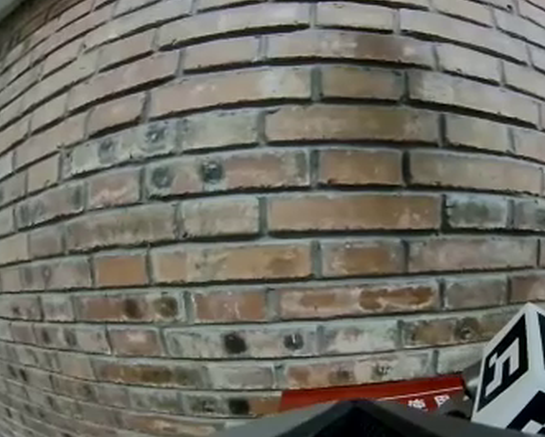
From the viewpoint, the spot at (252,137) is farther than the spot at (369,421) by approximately 10.8 inches.
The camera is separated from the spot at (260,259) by 13.1 inches.
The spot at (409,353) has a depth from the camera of 11.3 inches.
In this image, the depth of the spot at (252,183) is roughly 13.3 inches.
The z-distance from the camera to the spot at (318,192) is 12.7 inches.
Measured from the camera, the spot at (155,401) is 14.5 inches away.
